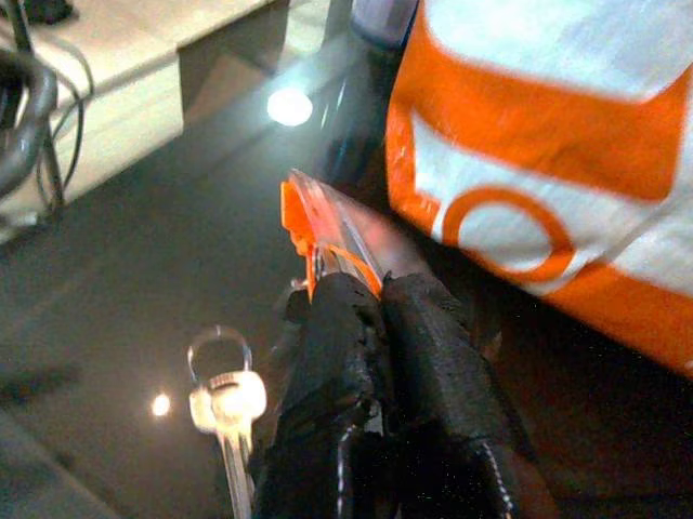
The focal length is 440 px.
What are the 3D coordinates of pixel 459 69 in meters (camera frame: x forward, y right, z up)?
(0.167, 0.044, 0.071)

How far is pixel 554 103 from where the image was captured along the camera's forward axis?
0.148 metres

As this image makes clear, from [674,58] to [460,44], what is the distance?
0.068 m

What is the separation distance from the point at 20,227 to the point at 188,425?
0.390ft

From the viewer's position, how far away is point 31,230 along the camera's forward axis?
19.2 centimetres

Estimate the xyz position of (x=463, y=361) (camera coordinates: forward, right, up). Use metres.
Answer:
(0.065, 0.018, -0.016)

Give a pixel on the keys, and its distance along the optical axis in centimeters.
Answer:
(225, 406), 16.0 centimeters

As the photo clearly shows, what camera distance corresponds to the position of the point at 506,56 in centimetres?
15.1

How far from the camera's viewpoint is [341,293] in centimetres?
7.8

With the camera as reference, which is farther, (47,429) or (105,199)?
(105,199)

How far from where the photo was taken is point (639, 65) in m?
0.129

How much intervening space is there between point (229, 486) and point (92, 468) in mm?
46

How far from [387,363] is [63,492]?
137 mm

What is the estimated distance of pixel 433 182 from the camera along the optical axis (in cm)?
19.8

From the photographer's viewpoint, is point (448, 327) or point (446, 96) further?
point (446, 96)

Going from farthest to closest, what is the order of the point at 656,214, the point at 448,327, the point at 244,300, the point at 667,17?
the point at 244,300, the point at 656,214, the point at 667,17, the point at 448,327

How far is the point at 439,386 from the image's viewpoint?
0.201ft

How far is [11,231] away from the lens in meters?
0.190

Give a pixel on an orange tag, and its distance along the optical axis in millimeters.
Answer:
(326, 243), 119 millimeters
